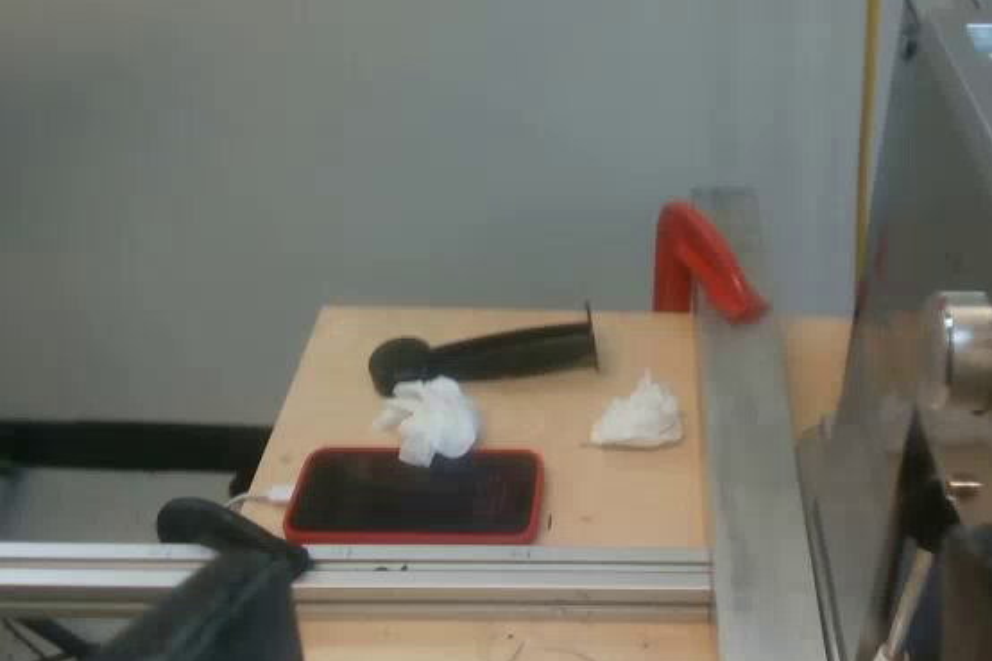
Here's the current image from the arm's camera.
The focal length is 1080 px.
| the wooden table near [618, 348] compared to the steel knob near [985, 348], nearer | the steel knob |
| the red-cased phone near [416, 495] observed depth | 63.3 cm |
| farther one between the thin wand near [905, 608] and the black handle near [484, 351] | the black handle |
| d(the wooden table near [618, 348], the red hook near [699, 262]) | 8.4 cm |
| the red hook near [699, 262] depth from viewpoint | 71.8 cm |
